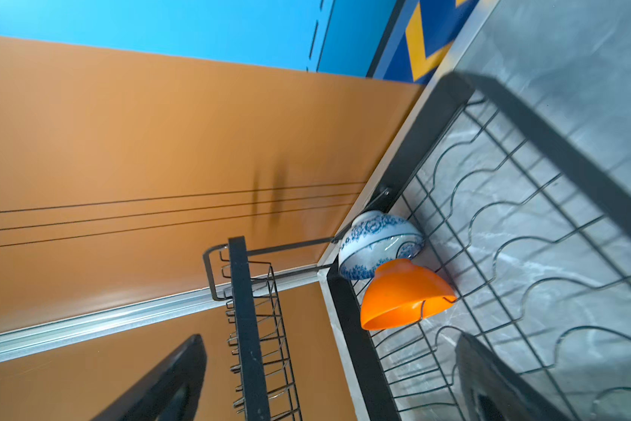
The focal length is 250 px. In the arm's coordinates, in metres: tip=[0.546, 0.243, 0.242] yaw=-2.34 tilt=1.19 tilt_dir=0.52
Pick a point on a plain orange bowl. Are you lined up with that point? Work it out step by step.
Plain orange bowl: pixel (404, 288)
Spot straight below the gripper: (605, 255)
Gap right in the image ~ -0.114 m
Gap up in the image ~ -0.066 m
Image right, in the arm's axes = (cos(yaw), sin(yaw)) = (cos(-2.34), sin(-2.34)) = (-0.696, -0.718)
Image up, in the arm's axes = (-sin(yaw), cos(yaw)) = (0.718, -0.696)
Move = gap right * image right + gap up * image up = -0.114 * (-0.696, -0.718) + (-0.066) * (0.718, -0.696) = (0.032, 0.128) m
New position = tip + move = (0.546, 0.243) + (0.032, 0.128) = (0.578, 0.371) m
Distance to move = sqrt(0.032**2 + 0.128**2) = 0.132 m
Lined up (within 0.02 m)? 0.132 >= 0.02, so no
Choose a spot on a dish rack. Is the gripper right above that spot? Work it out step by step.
Dish rack: pixel (570, 274)
Spot straight below the gripper: (605, 255)
Gap right in the image ~ -0.017 m
Gap up in the image ~ -0.022 m
Image right, in the arm's axes = (cos(yaw), sin(yaw)) = (cos(-2.34), sin(-2.34)) = (-0.696, -0.718)
Image up, in the arm's axes = (-sin(yaw), cos(yaw)) = (0.718, -0.696)
Move = gap right * image right + gap up * image up = -0.017 * (-0.696, -0.718) + (-0.022) * (0.718, -0.696) = (-0.004, 0.028) m
New position = tip + move = (0.546, 0.243) + (-0.004, 0.028) = (0.542, 0.271) m
Distance to move = sqrt((-0.004)**2 + 0.028**2) = 0.028 m
Lined up (within 0.02 m)? 0.028 >= 0.02, so no
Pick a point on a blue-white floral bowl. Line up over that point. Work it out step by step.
Blue-white floral bowl: pixel (382, 238)
Spot straight below the gripper: (605, 255)
Gap right in the image ~ -0.149 m
Gap up in the image ~ -0.026 m (as if seen from straight overhead; perspective puts the point's pixel above the landing spot)
Image right, in the arm's axes = (cos(yaw), sin(yaw)) = (cos(-2.34), sin(-2.34)) = (-0.696, -0.718)
Image up, in the arm's axes = (-sin(yaw), cos(yaw)) = (0.718, -0.696)
Move = gap right * image right + gap up * image up = -0.149 * (-0.696, -0.718) + (-0.026) * (0.718, -0.696) = (0.085, 0.125) m
New position = tip + move = (0.546, 0.243) + (0.085, 0.125) = (0.631, 0.368) m
Distance to move = sqrt(0.085**2 + 0.125**2) = 0.151 m
Lined up already (within 0.02 m)? 0.151 >= 0.02, so no
